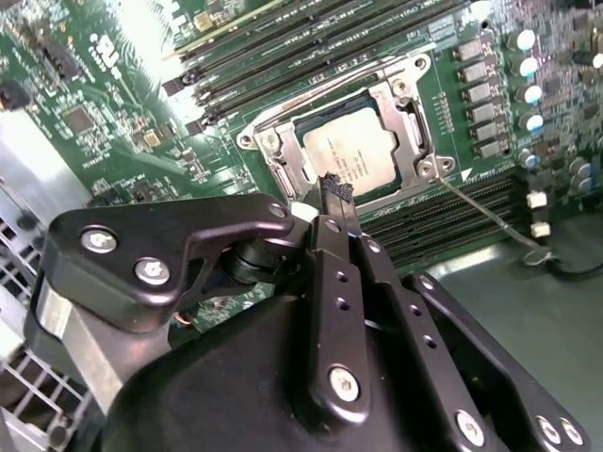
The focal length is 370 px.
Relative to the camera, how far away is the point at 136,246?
7.4 cm

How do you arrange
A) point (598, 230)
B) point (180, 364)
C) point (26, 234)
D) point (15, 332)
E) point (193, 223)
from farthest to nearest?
point (26, 234) > point (598, 230) > point (15, 332) > point (193, 223) > point (180, 364)

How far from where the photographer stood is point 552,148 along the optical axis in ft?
0.652

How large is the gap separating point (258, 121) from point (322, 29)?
5.3cm

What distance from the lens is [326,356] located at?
2.62 inches

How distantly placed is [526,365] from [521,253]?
0.246 ft

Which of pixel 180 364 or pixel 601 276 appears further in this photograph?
pixel 601 276

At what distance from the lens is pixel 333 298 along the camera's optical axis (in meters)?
0.083

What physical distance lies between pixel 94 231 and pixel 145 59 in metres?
0.135

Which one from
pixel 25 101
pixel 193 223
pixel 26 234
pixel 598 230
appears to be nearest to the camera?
pixel 193 223

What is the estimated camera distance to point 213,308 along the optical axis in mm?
254

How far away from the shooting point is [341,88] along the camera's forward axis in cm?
18.2

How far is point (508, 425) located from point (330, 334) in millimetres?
49

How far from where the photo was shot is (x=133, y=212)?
8.3cm

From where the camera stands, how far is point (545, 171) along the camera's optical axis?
0.200m

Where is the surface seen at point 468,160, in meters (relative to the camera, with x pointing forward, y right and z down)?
(0.202, 0.092, -0.035)

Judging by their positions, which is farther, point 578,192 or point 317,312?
point 578,192

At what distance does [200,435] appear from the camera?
0.052m

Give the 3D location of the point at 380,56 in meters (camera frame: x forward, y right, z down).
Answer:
(0.175, 0.038, -0.079)

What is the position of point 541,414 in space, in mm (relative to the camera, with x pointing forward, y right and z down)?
(83, 54, 43)

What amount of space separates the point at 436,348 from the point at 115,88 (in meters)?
0.184

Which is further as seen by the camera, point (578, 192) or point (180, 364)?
point (578, 192)

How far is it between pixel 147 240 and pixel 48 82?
0.157 meters
